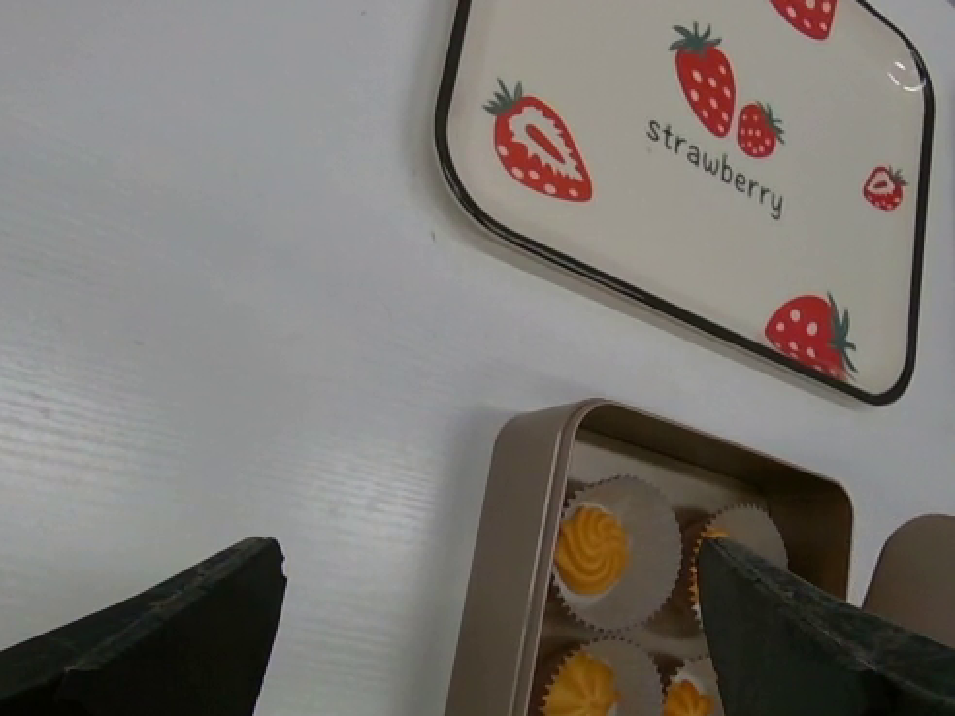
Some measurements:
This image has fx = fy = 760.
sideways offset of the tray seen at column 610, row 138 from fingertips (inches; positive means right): +2.2
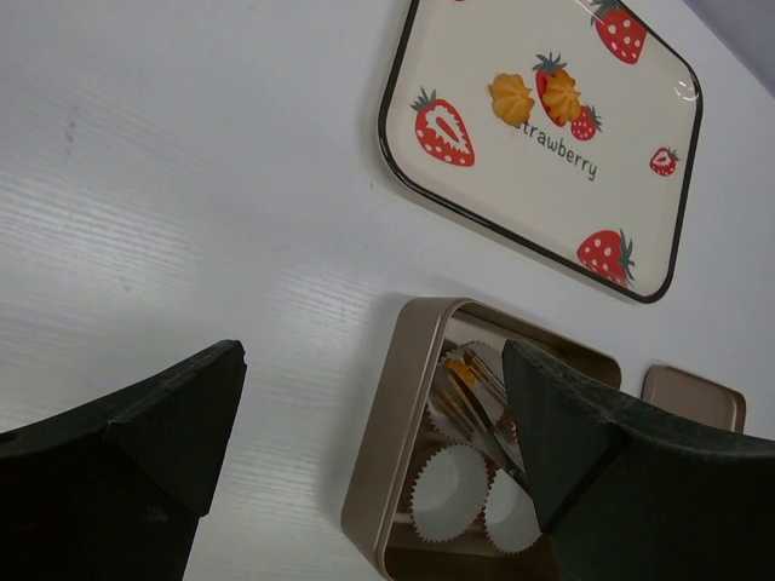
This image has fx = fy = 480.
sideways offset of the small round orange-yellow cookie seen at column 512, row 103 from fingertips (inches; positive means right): +4.3
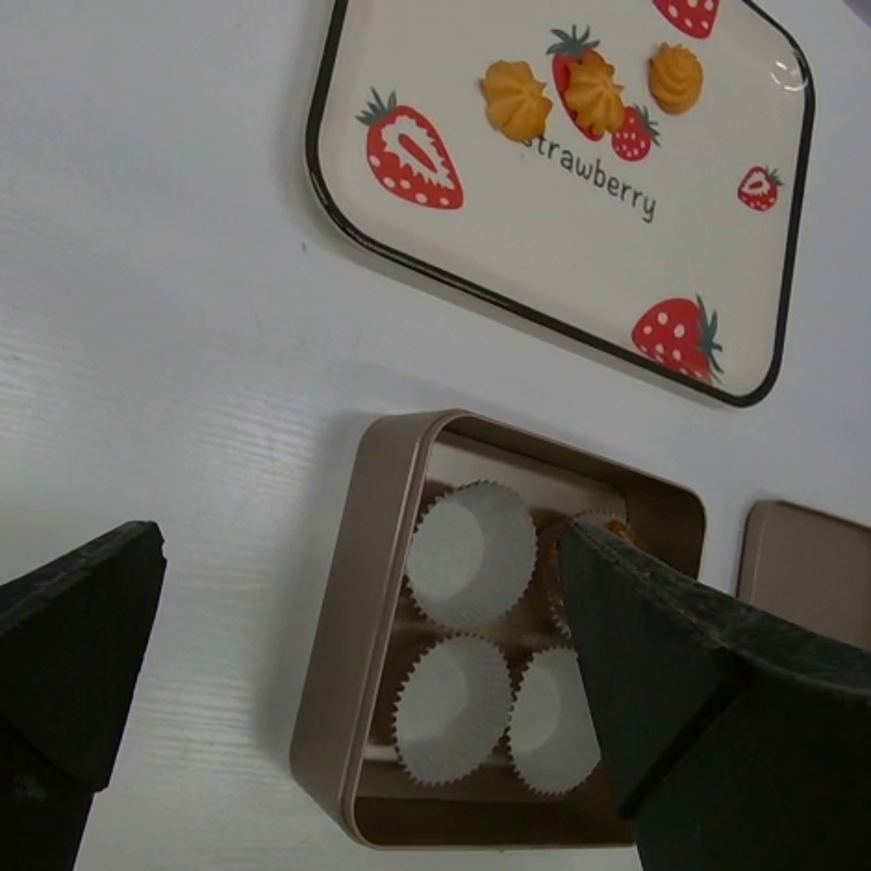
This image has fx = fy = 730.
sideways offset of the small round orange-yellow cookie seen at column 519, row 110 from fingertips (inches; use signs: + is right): +3.0
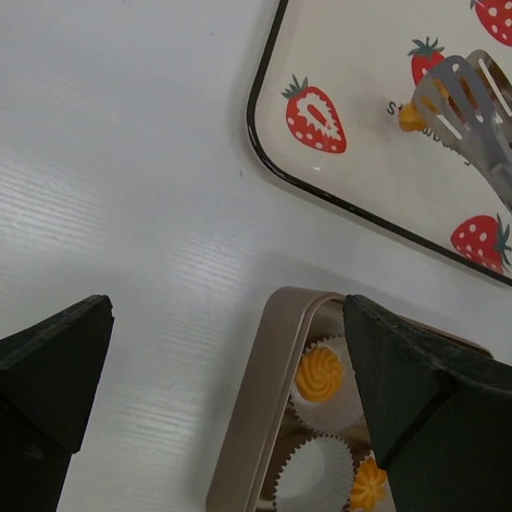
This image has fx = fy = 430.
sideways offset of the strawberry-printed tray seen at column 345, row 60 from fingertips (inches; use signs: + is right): +3.5
